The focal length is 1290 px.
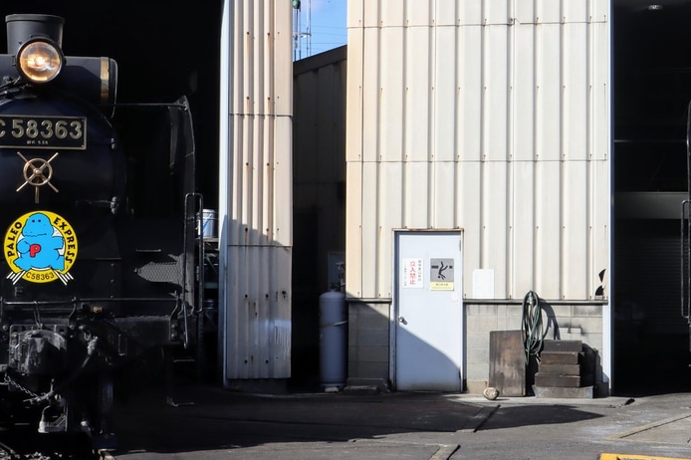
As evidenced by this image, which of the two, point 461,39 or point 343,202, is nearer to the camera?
point 461,39

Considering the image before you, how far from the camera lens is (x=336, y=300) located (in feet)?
46.9

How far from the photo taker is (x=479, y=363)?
46.1 feet

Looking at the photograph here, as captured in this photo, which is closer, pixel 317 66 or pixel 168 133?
pixel 168 133

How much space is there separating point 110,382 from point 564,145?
634 centimetres

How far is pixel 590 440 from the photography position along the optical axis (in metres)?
10.3

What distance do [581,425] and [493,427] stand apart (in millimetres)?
820

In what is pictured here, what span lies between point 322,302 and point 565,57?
382 centimetres

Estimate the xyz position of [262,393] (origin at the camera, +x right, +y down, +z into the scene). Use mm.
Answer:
(-883, 1749, 13942)

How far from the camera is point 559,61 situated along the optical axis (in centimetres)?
1387

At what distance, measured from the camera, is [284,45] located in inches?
559

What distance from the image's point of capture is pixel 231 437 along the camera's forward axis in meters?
10.6

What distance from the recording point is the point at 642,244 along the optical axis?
19.0 metres

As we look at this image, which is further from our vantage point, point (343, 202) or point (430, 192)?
point (343, 202)

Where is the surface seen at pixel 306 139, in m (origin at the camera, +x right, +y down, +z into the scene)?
(-0.55, -1.26, 18.05)

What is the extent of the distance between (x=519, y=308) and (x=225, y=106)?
3868 millimetres

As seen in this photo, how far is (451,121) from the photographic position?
46.3ft

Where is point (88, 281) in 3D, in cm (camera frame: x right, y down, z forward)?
(-187, 37, 955)

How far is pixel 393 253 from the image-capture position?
14.1m

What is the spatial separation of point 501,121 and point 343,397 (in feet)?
11.3

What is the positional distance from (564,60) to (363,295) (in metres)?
3.38
